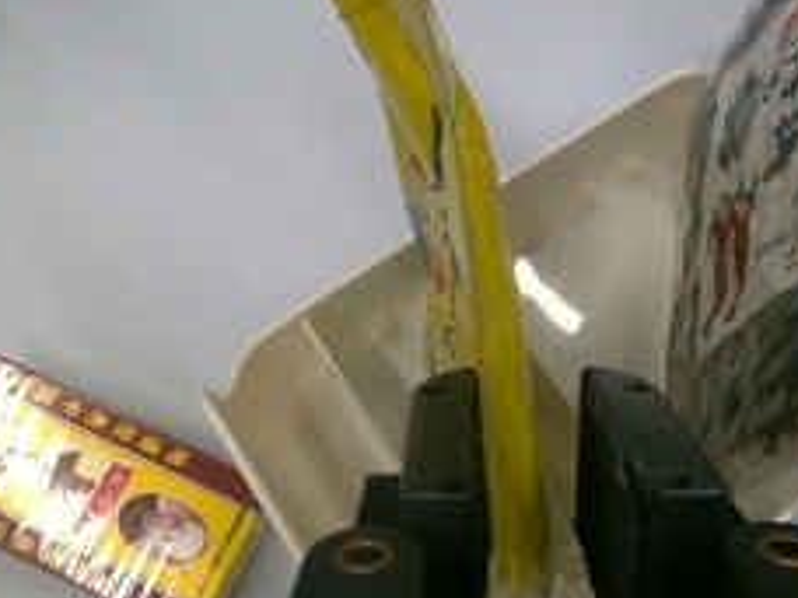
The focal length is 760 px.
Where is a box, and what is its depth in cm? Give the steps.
Location: (75, 487)
Opposite edges: (46, 571), (123, 418)
Span in pixels = √((123 − 46)² + (571 − 418)²) = 171 px
Real span ≈ 5.7 cm
Depth = focal length × real span ÷ span in pixels = 760 × 5.7 ÷ 171 = 25.3 cm
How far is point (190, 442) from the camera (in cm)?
29.6
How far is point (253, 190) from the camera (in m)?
0.326
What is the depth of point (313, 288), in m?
0.315
